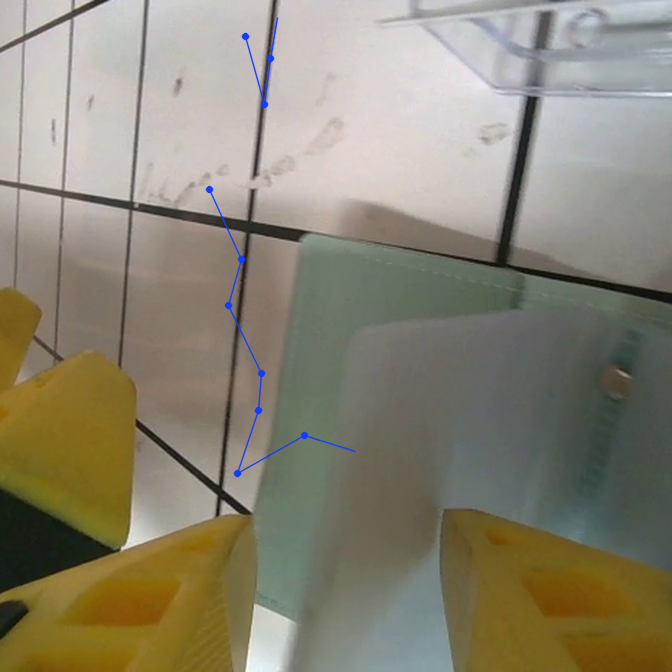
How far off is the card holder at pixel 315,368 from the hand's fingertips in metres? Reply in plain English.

My estimate: 0.082 m.

